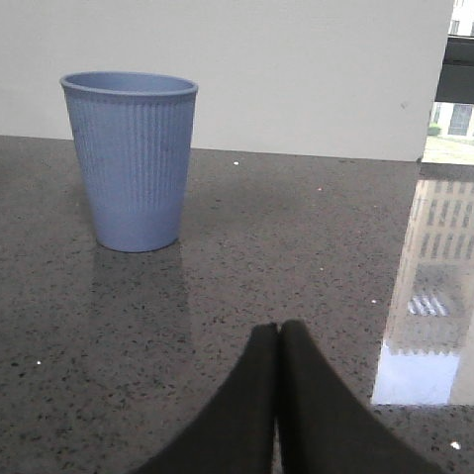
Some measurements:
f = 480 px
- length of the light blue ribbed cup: 12.5 centimeters
